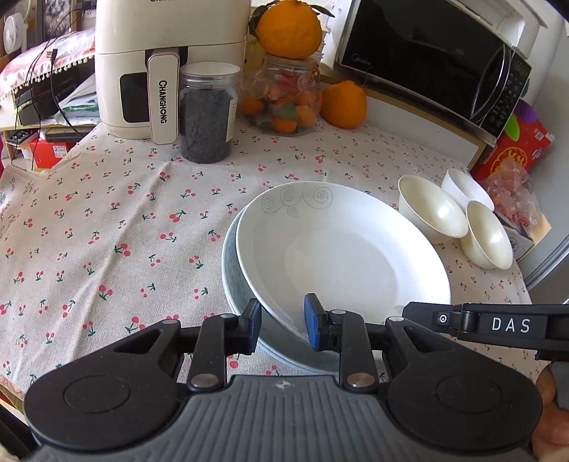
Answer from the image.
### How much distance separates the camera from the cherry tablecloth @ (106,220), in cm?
Depth: 23.3 centimetres.

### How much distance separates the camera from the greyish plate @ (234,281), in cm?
Depth: 15.6 centimetres.

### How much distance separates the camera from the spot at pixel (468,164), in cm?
Depth: 58.8 centimetres.

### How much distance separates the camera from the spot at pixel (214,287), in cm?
Depth: 21.5 centimetres.

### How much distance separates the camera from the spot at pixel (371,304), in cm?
Depth: 19.2 centimetres.

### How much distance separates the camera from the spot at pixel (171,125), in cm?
Depth: 27.4 centimetres.

